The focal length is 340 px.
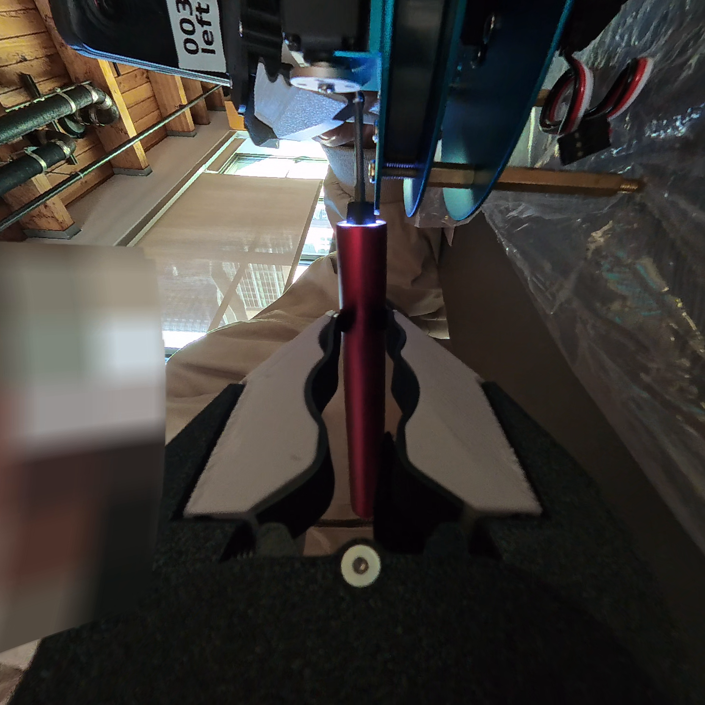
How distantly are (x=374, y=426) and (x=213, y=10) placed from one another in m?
0.255

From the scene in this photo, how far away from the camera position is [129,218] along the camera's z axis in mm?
2962

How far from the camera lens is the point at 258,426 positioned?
0.082 m

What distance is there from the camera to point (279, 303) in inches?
18.57

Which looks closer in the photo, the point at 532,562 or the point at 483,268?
the point at 532,562

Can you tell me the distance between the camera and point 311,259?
3044 mm

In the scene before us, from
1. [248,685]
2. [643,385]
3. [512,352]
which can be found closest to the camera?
[248,685]

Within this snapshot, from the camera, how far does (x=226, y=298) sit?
2419 mm

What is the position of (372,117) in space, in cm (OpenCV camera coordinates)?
(0.8, -10.1, 14.5)

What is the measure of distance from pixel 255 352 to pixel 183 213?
10.875 feet

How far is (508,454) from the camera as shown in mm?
73

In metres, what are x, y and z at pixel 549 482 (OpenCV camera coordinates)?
(0.039, 0.026, 0.067)

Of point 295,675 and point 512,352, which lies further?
point 512,352

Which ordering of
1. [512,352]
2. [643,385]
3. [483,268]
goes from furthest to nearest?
[483,268], [512,352], [643,385]

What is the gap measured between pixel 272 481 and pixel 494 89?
10.5cm

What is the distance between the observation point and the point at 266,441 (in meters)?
0.078

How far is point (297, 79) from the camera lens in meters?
0.099

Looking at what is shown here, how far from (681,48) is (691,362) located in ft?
0.262

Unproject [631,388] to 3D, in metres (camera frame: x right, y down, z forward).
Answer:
(0.077, 0.010, 0.092)

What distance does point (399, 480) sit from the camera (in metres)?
0.075

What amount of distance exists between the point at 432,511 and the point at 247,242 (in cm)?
308.5

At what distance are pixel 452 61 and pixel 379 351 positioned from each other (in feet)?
0.319

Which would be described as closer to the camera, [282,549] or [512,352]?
[282,549]
